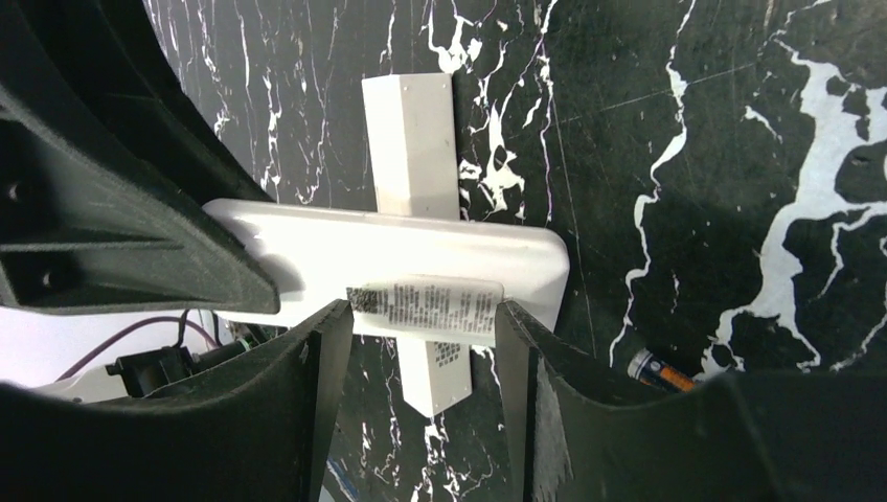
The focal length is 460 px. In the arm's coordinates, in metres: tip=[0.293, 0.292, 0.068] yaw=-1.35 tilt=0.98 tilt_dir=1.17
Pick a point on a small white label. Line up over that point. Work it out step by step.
Small white label: at (438, 303)
Spot straight below the gripper: (426, 306)
Error right in the picture ≈ 0.002 m
Error up in the picture ≈ 0.001 m
Picture right, in the arm's axes = (cos(yaw), sin(yaw)) = (cos(-1.35), sin(-1.35)) = (0.219, -0.976)
Picture up, in the arm's axes = (-sin(yaw), cos(yaw)) = (0.976, 0.219)
Move = error right · picture right + error up · picture up = 0.002 · (0.219, -0.976) + 0.001 · (0.976, 0.219) = (0.001, -0.002) m
New position = tip + move = (0.293, 0.292) + (0.001, -0.002) = (0.294, 0.290) m
Length of the move = √(0.001² + (-0.002)²) = 0.002 m
Already lined up (within 0.02 m)? 0.002 < 0.02, so yes
